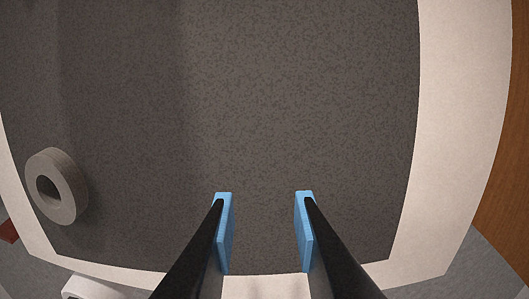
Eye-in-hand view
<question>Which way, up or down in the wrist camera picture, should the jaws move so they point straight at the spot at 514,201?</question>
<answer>down</answer>
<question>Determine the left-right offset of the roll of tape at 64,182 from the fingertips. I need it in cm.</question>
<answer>left 14.7 centimeters</answer>
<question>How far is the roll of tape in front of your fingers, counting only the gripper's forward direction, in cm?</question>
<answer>2.8 centimeters</answer>
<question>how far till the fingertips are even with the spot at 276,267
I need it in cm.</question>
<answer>4.2 centimeters</answer>
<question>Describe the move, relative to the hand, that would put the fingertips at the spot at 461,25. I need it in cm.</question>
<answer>right 13.8 centimeters, up 10.4 centimeters, forward 4.5 centimeters</answer>
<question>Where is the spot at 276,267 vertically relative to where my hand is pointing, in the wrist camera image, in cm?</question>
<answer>down 9.2 centimeters</answer>
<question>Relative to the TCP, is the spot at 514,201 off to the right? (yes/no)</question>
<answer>yes</answer>
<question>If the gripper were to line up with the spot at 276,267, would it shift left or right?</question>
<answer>right</answer>
